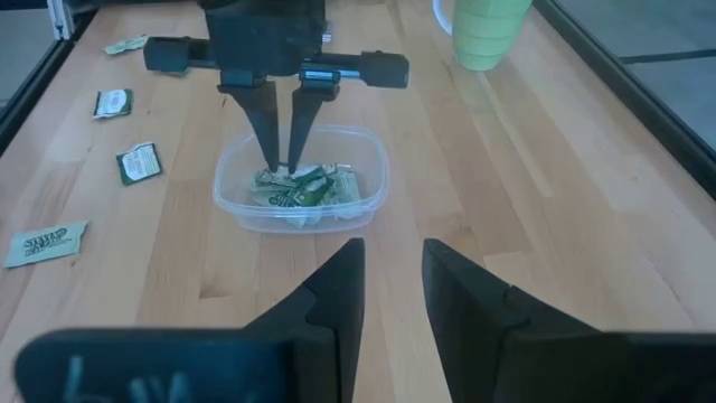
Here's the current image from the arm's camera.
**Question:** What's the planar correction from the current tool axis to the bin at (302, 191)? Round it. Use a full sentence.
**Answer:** The alignment correction needed for the bin at (302, 191) in the gripper's own frame is 6 cm left and 5 cm down.

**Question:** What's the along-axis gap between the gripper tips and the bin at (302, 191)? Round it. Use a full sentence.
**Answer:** Only counting the approach direction, the bin at (302, 191) is forward of the fingertip plane by 21 cm.

